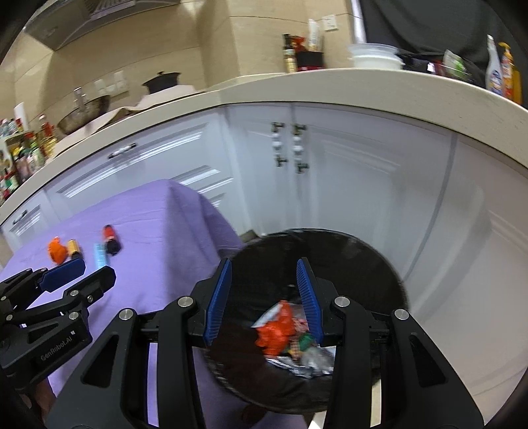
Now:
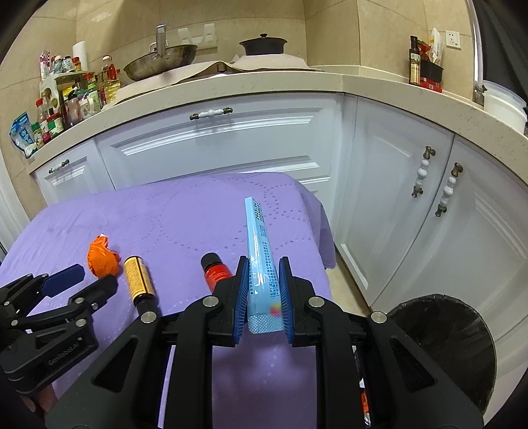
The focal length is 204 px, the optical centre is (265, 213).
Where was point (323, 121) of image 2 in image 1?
[212, 133]
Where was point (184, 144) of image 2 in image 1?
[108, 179]
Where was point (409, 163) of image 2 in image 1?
[273, 141]
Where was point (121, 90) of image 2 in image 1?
[57, 144]
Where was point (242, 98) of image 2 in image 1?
[144, 132]
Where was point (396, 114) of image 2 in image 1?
[256, 107]
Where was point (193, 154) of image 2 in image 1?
[117, 186]
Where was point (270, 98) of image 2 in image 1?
[164, 127]
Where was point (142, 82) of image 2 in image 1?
[72, 135]
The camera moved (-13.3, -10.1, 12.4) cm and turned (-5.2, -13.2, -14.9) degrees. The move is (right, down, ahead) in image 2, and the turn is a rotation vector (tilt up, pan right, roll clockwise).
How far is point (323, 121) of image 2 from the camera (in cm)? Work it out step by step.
In image 1: (212, 133)
Lens distortion: too large to triangulate
Depth ≈ 59.6 cm
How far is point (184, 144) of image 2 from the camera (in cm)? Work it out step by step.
In image 1: (108, 179)
Lens distortion: too large to triangulate
Depth ≈ 54.5 cm
